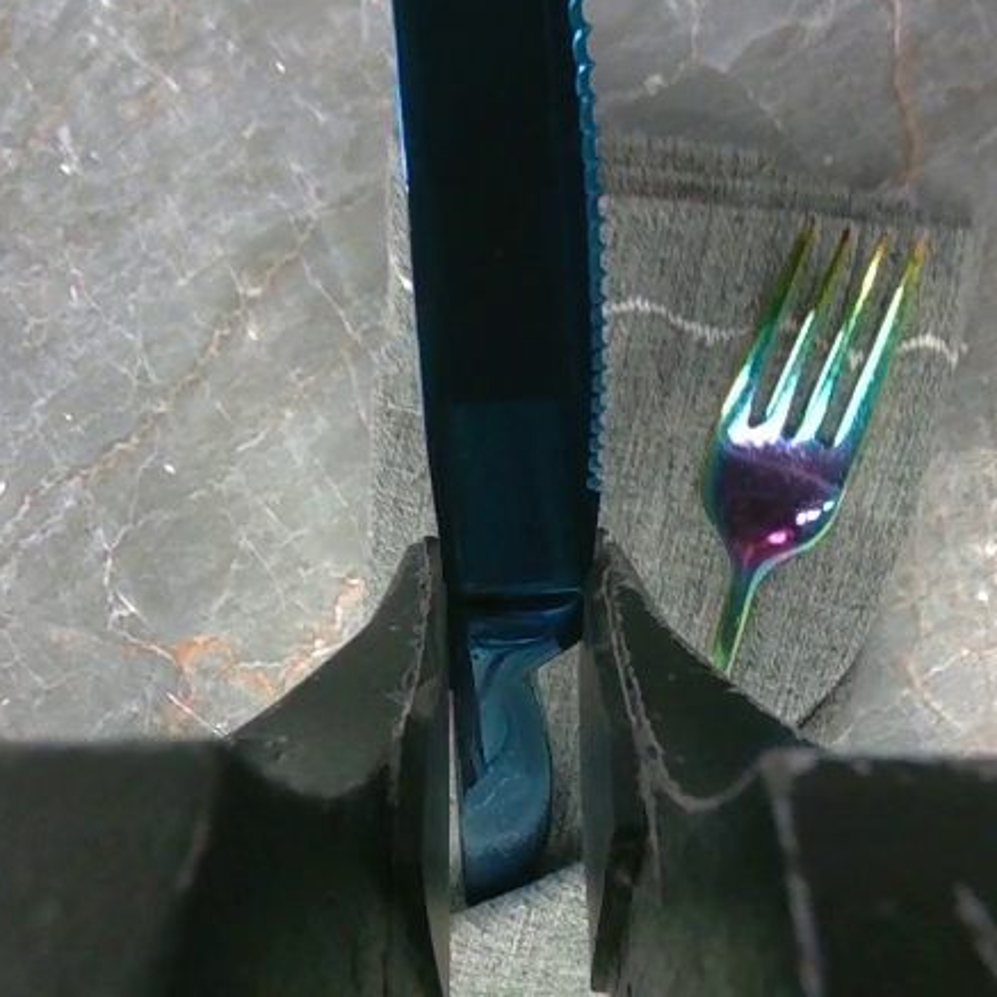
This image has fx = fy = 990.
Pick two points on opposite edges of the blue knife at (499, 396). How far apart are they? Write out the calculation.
Physical size ≈ 2.0 cm
Edges: (425, 402), (598, 389)
Apparent size = √((598 − 425)² + (402 − 389)²) = 173 px
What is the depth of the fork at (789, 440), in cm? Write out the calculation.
Physical size ≈ 2.3 cm
Edges: (721, 415), (852, 463)
Apparent size = √((852 − 721)² + (463 − 415)²) = 140 px
Depth = focal length × physical size / apparent size = 990 × 2.3 / 140 = 16.3 cm
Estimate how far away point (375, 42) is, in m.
0.19
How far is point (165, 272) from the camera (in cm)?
21.7
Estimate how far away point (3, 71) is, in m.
0.22
